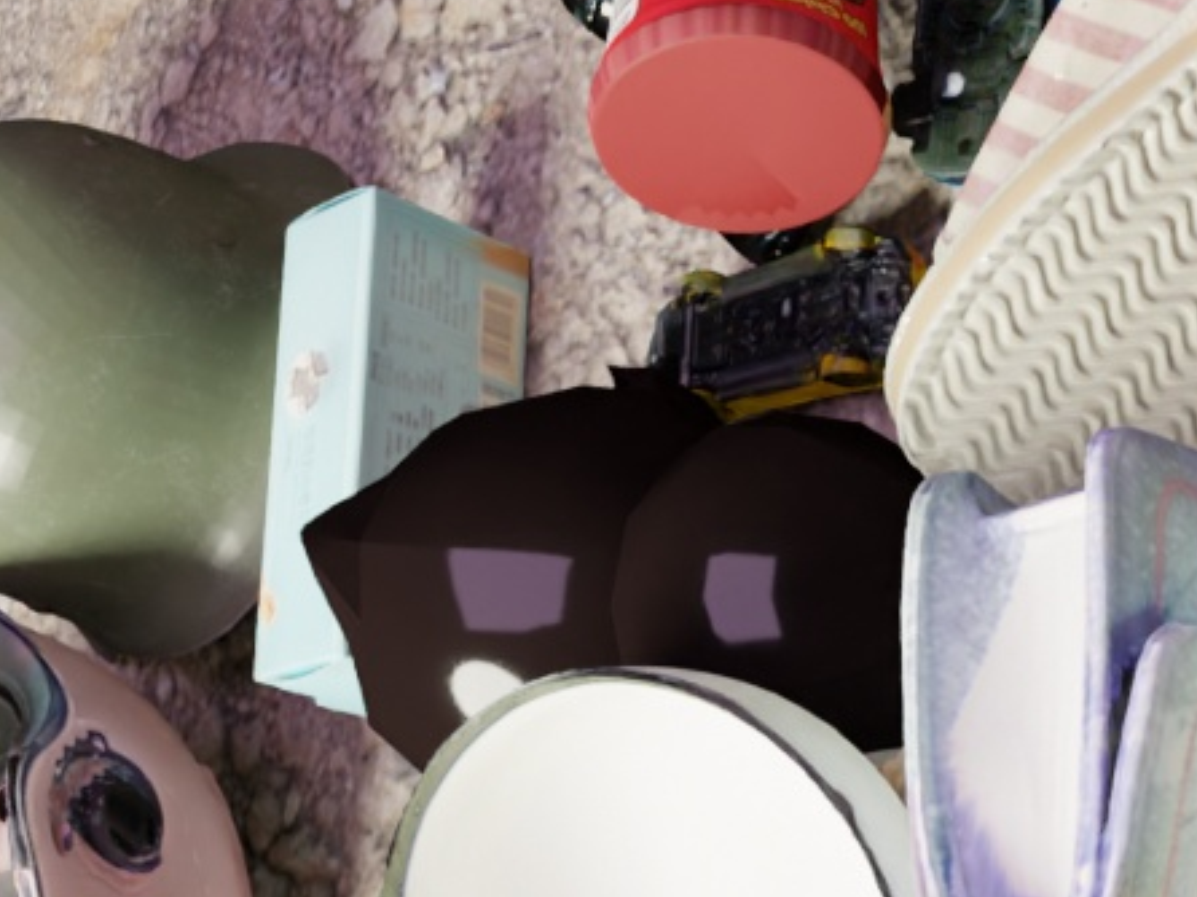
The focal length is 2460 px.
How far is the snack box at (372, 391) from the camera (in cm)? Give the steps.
Opposite edges: (395, 194), (355, 717)
Real size ≈ 18.2 cm
Size in the image = √((395 − 355)² + (717 − 194)²) = 525 px
Depth = focal length × real size / size in the image = 2460 × 18.2 / 525 = 85.3 cm
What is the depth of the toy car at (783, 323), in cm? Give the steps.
Opposite edges: (648, 348), (916, 285)
Real size ≈ 8.6 cm
Size in the image = √((916 − 648)² + (348 − 285)²) = 275 px
Depth = focal length × real size / size in the image = 2460 × 8.6 / 275 = 76.9 cm
